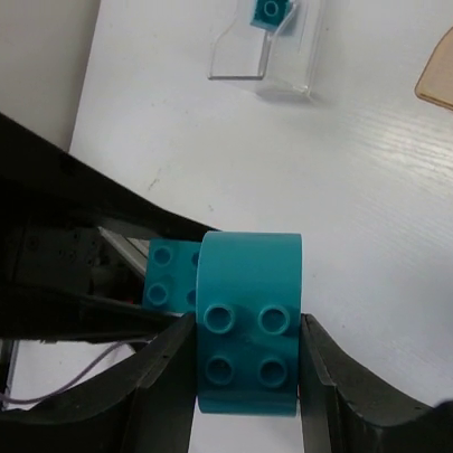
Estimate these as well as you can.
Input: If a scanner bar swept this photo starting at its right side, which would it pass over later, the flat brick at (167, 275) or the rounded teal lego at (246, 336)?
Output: the flat brick
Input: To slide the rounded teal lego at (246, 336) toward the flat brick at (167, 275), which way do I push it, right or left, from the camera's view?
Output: left
